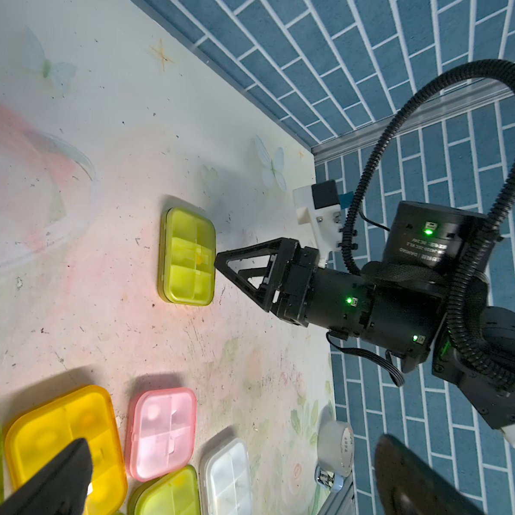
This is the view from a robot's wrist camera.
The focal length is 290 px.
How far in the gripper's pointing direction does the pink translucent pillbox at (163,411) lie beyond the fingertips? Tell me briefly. Roughly 5.2 inches ahead of the tips.
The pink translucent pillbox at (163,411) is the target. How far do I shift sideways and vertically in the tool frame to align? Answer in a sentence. It's 2.6 inches to the left and 5.7 inches down.
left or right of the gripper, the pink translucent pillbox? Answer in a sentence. It's left for the pink translucent pillbox.
